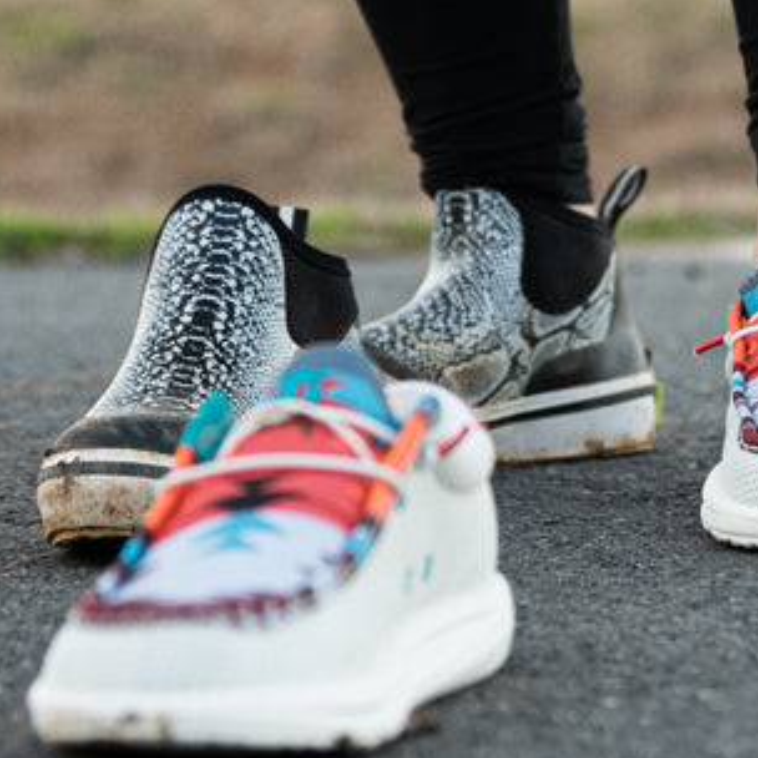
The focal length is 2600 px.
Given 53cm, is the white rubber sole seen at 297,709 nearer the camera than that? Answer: Nope.
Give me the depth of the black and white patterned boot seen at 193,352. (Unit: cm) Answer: Roughly 118.3cm from the viewpoint.
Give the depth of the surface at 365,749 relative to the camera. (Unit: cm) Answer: The surface at 365,749 sits about 88.3cm away.
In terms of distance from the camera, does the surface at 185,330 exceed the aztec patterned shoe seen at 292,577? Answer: Yep.
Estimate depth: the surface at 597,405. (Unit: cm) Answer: That's 137.8cm.
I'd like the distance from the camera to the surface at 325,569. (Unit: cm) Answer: 90.1cm from the camera.
